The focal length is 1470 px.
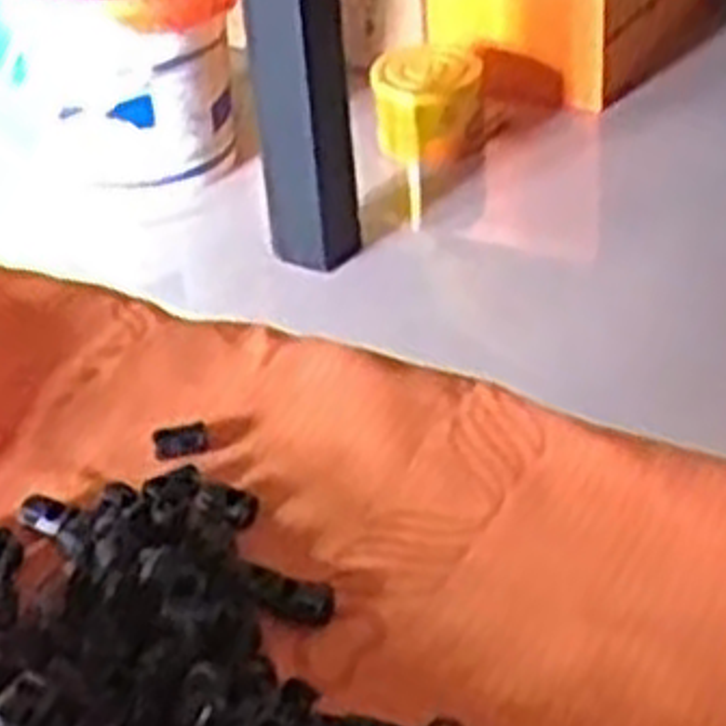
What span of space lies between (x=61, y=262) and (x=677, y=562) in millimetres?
1385

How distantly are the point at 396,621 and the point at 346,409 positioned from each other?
0.12 m

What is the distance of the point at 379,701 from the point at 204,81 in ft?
4.47

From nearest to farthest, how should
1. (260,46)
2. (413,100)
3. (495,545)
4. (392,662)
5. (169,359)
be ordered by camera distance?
1. (392,662)
2. (495,545)
3. (169,359)
4. (260,46)
5. (413,100)

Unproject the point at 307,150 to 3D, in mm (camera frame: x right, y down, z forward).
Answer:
(-57, -222, 1524)

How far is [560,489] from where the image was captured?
0.52 metres

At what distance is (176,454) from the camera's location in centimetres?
54.4

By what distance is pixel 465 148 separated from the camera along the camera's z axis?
6.000 ft

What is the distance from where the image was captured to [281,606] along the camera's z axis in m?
0.47

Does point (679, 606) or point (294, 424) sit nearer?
point (679, 606)

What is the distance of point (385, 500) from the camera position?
1.688 feet

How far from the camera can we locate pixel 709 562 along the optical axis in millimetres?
485

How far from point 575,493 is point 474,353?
152.6 cm

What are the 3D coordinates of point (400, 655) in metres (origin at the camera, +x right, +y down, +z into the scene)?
(0.012, 0.089, 0.450)

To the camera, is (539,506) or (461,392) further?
(461,392)

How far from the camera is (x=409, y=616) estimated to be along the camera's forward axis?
46.5cm

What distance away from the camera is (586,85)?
1891 millimetres

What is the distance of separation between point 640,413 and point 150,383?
65.34 inches

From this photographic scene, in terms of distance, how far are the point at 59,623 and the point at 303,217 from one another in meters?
1.15

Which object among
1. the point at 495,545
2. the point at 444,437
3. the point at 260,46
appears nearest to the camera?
the point at 495,545

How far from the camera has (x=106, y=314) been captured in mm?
630

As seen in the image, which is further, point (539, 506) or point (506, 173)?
point (506, 173)

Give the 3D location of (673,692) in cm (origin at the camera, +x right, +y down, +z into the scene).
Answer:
(9.3, 9.8, 43.7)
